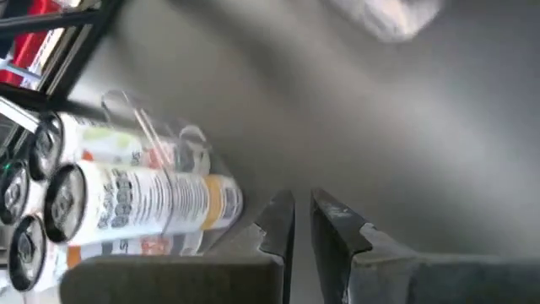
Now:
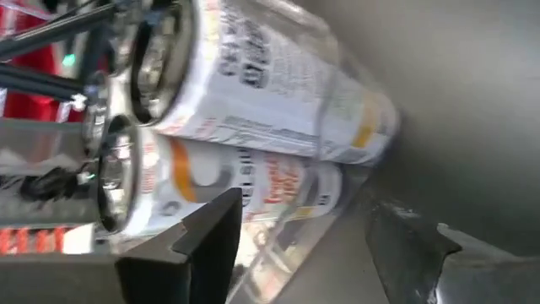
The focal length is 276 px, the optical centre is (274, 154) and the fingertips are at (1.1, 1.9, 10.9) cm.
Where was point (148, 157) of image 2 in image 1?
[51, 253]
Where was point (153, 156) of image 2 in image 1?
[55, 252]
